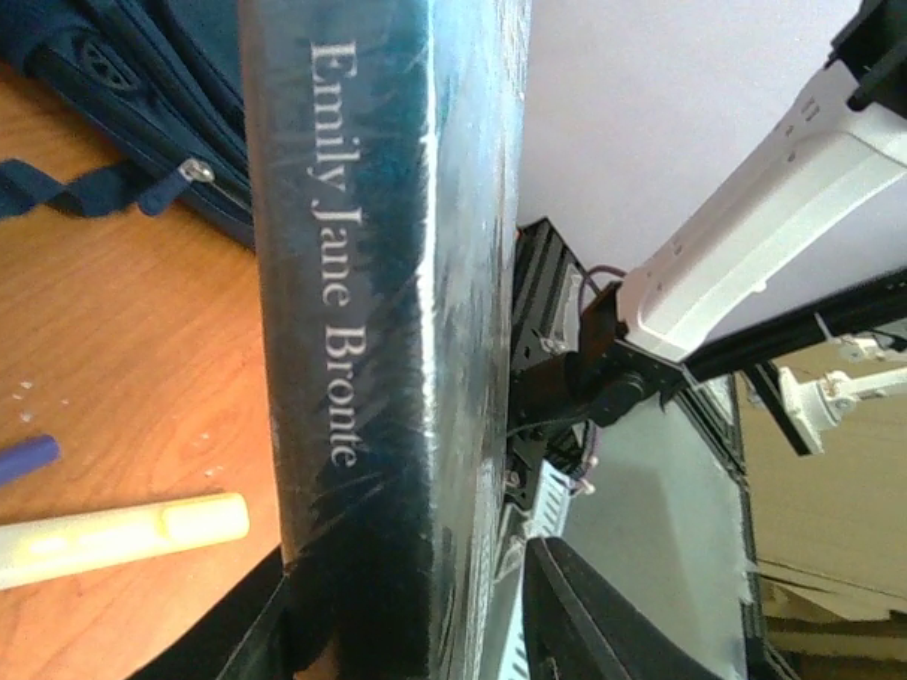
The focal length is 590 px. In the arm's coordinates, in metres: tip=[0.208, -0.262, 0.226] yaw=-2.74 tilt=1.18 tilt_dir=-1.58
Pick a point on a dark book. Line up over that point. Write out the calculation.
Dark book: at (384, 103)
Going straight down, the gripper lands at: (41, 665)
Error right in the picture ≈ -0.049 m, after correcting for the viewing angle (in raw pixels, the point is right of the landing spot)
Error up in the picture ≈ 0.026 m
Picture right, in the arm's axes = (cos(yaw), sin(yaw)) = (cos(-2.74), sin(-2.74)) = (-0.920, -0.391)
Picture up, in the arm's axes = (-sin(yaw), cos(yaw)) = (0.391, -0.920)
Move = error right × picture right + error up × picture up = -0.049 × (-0.920, -0.391) + 0.026 × (0.391, -0.920) = (0.055, -0.005) m
New position = tip + move = (0.208, -0.262) + (0.055, -0.005) = (0.263, -0.267) m
Distance to move = √(0.055² + (-0.005)²) = 0.055 m
Lined up to begin with (within 0.02 m)? 0.055 ≥ 0.02, so no
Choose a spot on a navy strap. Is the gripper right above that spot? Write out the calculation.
Navy strap: at (15, 186)
Going straight down, the gripper lands at: (41, 665)
Error right in the picture ≈ -0.079 m
Error up in the picture ≈ 0.182 m
Picture right, in the arm's axes = (cos(yaw), sin(yaw)) = (cos(-2.74), sin(-2.74)) = (-0.920, -0.391)
Picture up, in the arm's axes = (-sin(yaw), cos(yaw)) = (0.391, -0.920)
Move = error right × picture right + error up × picture up = -0.079 × (-0.920, -0.391) + 0.182 × (0.391, -0.920) = (0.144, -0.137) m
New position = tip + move = (0.208, -0.262) + (0.144, -0.137) = (0.352, -0.399) m
Distance to move = √(0.144² + (-0.137)²) = 0.199 m
Lined up (within 0.02 m)? 0.199 ≥ 0.02, so no
